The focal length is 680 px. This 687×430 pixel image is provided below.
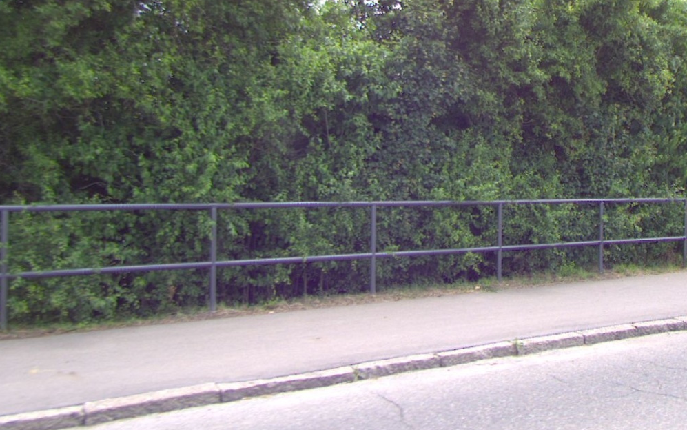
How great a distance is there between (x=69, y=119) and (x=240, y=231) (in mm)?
2316

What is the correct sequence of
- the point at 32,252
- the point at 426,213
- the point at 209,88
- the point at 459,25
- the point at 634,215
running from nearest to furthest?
the point at 32,252
the point at 209,88
the point at 426,213
the point at 459,25
the point at 634,215

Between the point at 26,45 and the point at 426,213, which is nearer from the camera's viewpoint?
the point at 26,45

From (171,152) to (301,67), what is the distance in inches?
66.7

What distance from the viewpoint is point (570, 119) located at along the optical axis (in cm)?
999

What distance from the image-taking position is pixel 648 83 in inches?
395

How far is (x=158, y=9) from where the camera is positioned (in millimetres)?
7711

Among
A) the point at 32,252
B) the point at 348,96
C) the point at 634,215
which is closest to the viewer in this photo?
the point at 32,252

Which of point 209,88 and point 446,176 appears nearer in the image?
point 209,88

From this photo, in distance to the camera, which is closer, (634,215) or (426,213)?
(426,213)

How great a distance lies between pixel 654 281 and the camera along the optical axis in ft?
29.2

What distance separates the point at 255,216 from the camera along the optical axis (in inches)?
325

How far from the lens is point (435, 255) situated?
29.7 feet

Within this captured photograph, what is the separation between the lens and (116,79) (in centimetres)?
723

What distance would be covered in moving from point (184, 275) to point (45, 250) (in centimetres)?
139

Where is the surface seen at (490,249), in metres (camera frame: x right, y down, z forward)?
(2.13, 0.48, 9.65)

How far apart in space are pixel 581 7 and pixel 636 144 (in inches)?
93.3

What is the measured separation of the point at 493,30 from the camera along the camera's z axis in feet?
30.0

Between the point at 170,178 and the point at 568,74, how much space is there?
6.72 meters

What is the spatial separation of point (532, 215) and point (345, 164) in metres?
2.92

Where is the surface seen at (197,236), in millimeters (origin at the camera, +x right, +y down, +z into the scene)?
(-1657, 224, 8080)

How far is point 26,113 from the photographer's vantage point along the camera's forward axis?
7638mm

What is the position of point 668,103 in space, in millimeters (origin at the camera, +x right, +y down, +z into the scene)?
(5461, -1780, 10806)
